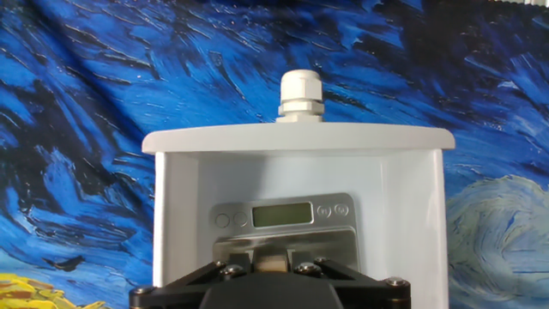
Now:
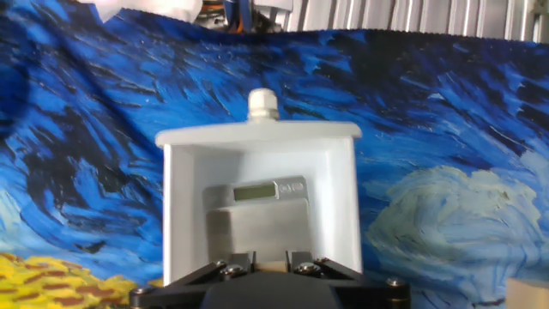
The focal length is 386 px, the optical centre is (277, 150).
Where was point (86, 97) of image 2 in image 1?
[59, 69]
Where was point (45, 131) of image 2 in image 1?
[8, 111]
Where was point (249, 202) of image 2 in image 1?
[273, 227]
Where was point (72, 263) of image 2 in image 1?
[41, 282]
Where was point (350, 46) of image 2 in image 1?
[402, 14]
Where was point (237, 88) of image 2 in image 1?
[254, 65]
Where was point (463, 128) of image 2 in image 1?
[540, 127]
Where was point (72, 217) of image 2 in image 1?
[41, 224]
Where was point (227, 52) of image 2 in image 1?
[243, 17]
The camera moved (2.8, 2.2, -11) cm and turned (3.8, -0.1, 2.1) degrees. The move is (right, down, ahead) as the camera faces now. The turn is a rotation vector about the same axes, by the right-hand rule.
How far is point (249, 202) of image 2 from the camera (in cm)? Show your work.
Match in image 1: (273, 227)
Lens distortion: small
Without the rotation = (273, 227) rotated by (-3.8, 0.1, -2.1) degrees = (277, 254)
Disparity in y = 254 - 202 = 52 px
Pixels from centre = 254 - 150 = 104 px
Depth = (focal length * move down - pixels from centre * move ahead) / disparity = (386 * 2.2 - 104 * (-11)) / 52 = (849.2 - (-1144)) / 52 = 1993.2 / 52 = 38.3 cm
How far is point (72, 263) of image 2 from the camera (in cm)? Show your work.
Match in image 1: (41, 282)
Lens distortion: small
Without the rotation = (41, 282) rotated by (-3.8, 0.1, -2.1) degrees = (41, 320)
Disparity in y = 320 - 263 = 57 px
Pixels from centre = 320 - 150 = 170 px
Depth = (focal length * move down - pixels from centre * move ahead) / disparity = (386 * 2.2 - 170 * (-11)) / 57 = (849.2 - (-1870)) / 57 = 2719.2 / 57 = 47.7 cm
